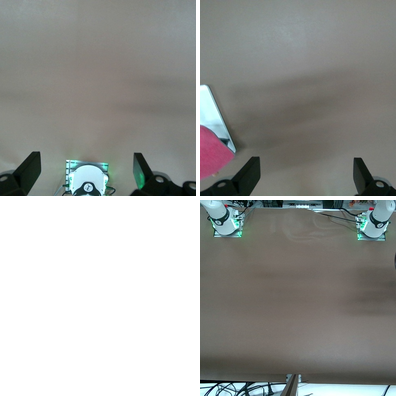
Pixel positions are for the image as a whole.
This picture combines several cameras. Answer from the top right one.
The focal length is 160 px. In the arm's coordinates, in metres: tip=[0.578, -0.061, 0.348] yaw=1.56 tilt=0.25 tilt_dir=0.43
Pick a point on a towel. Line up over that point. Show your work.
Towel: at (204, 153)
Spot straight below the gripper: (302, 85)
Error right in the image ≈ -0.254 m
Error up in the image ≈ -0.134 m
Image right, in the arm's axes = (cos(yaw), sin(yaw)) = (cos(1.56), sin(1.56)) = (0.011, 1.000)
Image up, in the arm's axes = (-sin(yaw), cos(yaw)) = (-1.000, 0.011)
Move = error right × image right + error up × image up = -0.254 × (0.011, 1.000) + (-0.134) × (-1.000, 0.011) = (0.131, -0.255) m
Goal = tip + move = (0.578, -0.061) + (0.131, -0.255) = (0.709, -0.316) m
Length of the move = √(0.131² + (-0.255)²) = 0.287 m
Lined up to begin with (within 0.02 m)? 0.287 ≥ 0.02, so no
